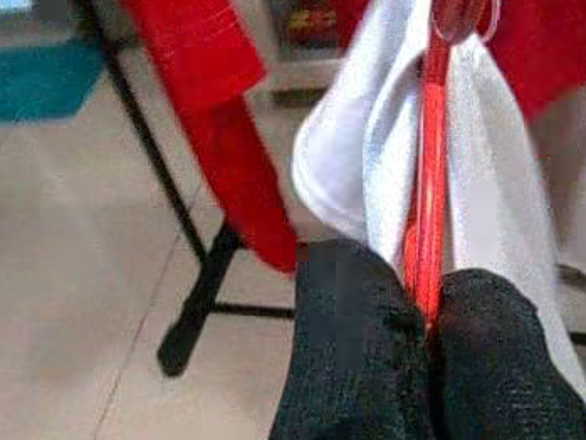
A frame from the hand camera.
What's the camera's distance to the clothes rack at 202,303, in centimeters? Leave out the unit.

104.9

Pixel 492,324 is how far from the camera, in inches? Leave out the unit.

2.8

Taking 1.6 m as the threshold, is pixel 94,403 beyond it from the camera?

no

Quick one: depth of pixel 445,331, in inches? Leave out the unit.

2.9

